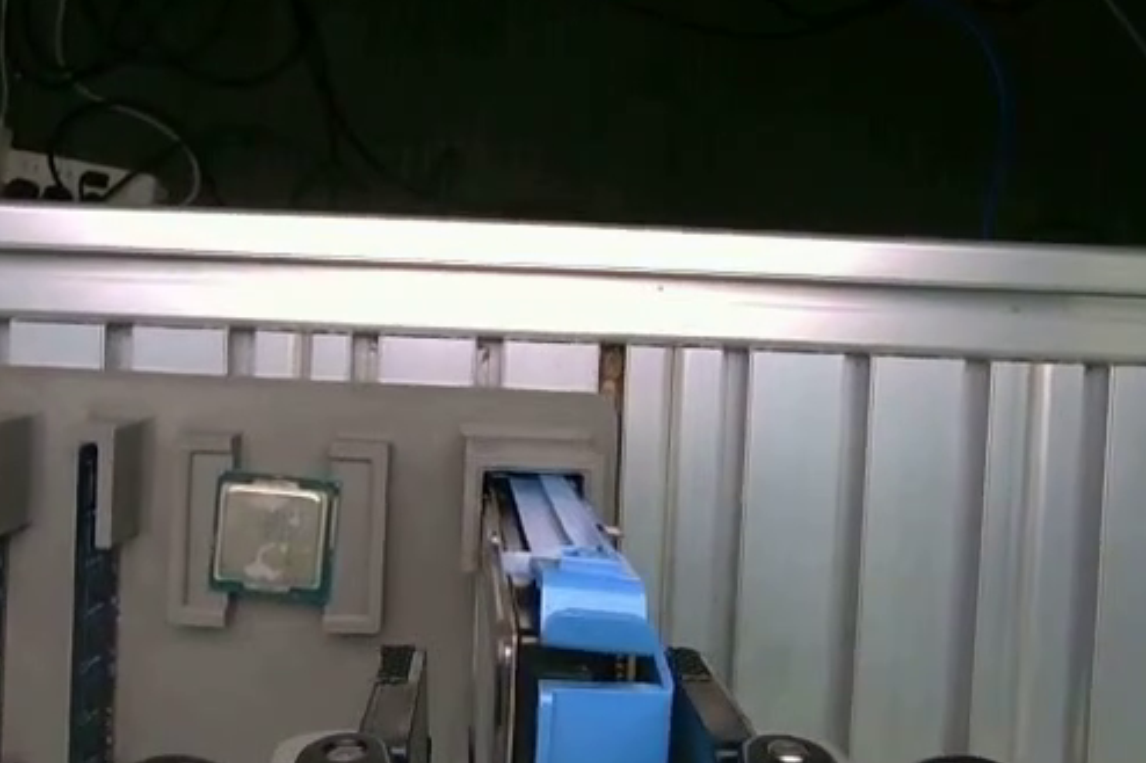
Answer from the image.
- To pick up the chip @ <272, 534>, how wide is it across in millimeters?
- 34 mm.
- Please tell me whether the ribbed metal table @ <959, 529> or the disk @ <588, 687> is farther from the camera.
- The ribbed metal table.
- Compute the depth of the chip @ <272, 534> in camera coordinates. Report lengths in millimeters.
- 275 mm.
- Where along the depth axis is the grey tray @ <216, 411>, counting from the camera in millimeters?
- 285 mm.
